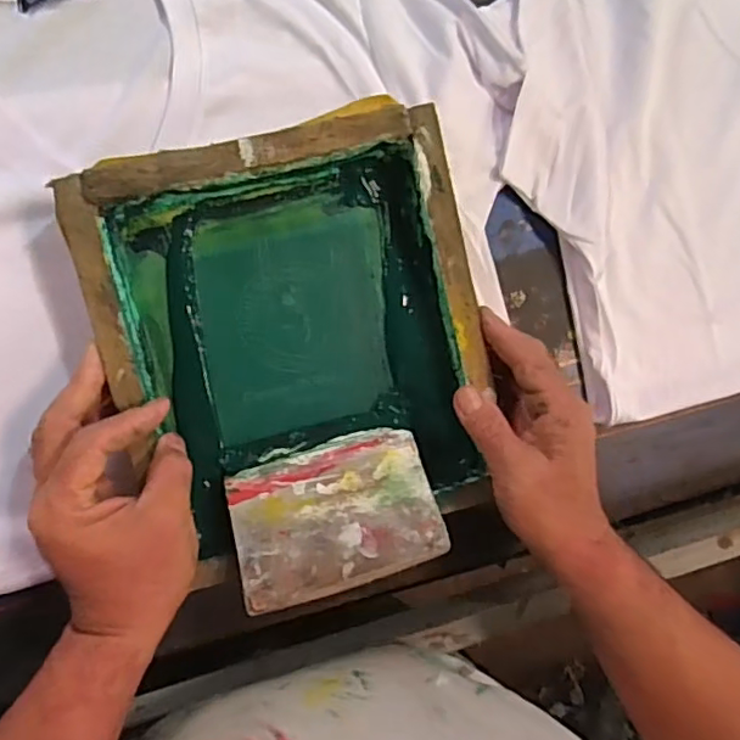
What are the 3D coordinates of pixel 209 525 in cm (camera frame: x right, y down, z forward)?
(-10.7, 10.4, 45.5)

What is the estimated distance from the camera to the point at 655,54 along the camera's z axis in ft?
1.703

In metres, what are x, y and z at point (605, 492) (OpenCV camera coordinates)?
(0.188, 0.097, 0.542)

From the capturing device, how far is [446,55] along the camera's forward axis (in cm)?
48.2

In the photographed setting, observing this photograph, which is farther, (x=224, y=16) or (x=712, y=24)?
(x=712, y=24)

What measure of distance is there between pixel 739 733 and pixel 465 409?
0.768 feet

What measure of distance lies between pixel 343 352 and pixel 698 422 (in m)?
0.289

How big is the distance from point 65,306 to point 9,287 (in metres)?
0.037

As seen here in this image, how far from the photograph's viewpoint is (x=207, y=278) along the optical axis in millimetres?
453

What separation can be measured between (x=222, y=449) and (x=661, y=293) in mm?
353

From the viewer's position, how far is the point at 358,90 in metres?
0.483

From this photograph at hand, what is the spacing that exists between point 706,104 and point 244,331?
400 mm

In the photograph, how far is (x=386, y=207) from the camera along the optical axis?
46.8cm

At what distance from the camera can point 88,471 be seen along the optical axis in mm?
375

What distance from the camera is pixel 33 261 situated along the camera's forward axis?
460mm

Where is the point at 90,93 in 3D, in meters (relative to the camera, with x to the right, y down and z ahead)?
(-0.191, -0.189, 0.465)

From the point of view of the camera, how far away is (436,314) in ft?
1.539

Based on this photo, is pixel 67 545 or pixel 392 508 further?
pixel 392 508

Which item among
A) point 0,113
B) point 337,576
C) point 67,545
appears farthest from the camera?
point 0,113

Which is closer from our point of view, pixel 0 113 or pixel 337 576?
pixel 337 576

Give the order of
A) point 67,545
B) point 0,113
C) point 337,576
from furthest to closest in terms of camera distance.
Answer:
point 0,113, point 337,576, point 67,545

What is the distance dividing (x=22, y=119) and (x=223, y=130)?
132mm

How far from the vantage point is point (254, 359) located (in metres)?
0.466
